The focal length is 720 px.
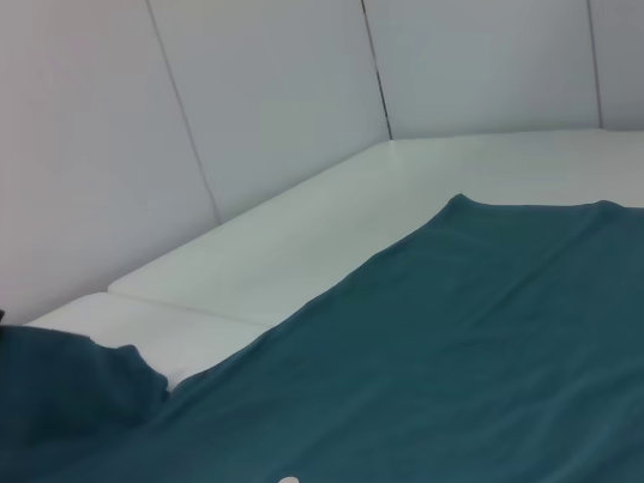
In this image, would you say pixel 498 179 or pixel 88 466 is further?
pixel 498 179

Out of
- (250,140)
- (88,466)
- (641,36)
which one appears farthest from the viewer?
(250,140)

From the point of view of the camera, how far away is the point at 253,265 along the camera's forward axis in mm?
870

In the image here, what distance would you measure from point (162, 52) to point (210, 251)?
0.27 m

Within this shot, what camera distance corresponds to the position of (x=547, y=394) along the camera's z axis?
47.1cm

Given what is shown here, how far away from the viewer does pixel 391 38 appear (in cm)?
119.3

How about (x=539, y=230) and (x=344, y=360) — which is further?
(x=539, y=230)

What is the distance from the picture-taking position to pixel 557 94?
1026mm

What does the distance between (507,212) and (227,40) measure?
19.50 inches

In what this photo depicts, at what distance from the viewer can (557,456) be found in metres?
0.41

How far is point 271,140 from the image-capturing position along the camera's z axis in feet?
3.69

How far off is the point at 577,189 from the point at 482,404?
0.41 meters

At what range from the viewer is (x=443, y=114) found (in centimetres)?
118.1

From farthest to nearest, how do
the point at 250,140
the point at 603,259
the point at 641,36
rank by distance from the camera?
the point at 250,140, the point at 641,36, the point at 603,259

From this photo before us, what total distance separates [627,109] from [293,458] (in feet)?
2.35

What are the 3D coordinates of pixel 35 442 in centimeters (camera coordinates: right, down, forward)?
(-22.0, 15.5, 57.0)

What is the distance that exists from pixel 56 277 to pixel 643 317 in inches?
27.74

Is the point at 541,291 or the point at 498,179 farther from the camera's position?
the point at 498,179

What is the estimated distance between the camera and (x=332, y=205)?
3.336ft

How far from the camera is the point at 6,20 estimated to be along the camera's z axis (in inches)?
33.82

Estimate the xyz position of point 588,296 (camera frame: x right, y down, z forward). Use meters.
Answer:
(0.213, 0.044, 0.576)

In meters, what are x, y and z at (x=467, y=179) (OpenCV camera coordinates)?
(0.193, -0.083, 0.960)

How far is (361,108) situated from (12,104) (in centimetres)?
56.3
